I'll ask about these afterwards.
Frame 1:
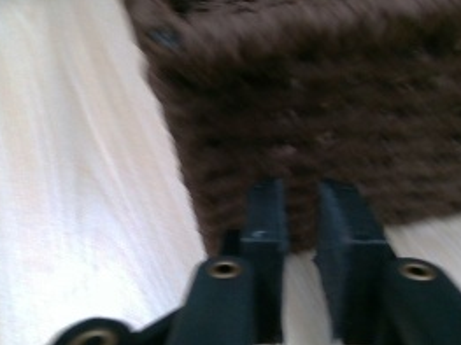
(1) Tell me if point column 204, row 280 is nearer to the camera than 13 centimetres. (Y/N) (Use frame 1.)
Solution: Y
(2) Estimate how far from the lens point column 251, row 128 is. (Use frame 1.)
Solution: Approximately 11.3 centimetres.
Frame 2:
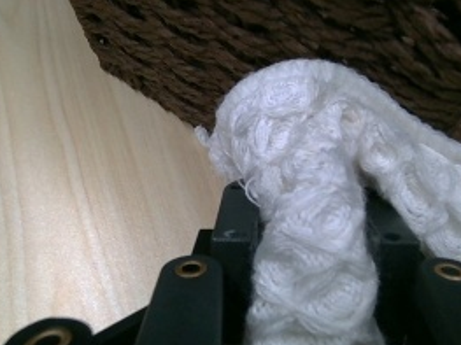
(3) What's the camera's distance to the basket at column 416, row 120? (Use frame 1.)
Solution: Maybe 12.3 centimetres.
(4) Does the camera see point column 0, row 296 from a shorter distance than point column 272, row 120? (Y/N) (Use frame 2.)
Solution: N
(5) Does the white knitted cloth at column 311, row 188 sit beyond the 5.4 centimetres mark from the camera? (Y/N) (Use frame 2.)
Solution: Y
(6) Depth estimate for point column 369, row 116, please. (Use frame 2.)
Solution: I'd estimate 7.9 centimetres.
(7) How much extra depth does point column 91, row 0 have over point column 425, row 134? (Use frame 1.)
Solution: The gap is 15.7 centimetres.
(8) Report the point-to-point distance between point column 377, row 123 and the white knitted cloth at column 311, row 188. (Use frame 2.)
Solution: Approximately 2.1 centimetres.
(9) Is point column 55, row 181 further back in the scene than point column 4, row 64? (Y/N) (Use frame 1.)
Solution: N
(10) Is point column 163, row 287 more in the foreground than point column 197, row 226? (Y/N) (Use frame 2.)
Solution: Y
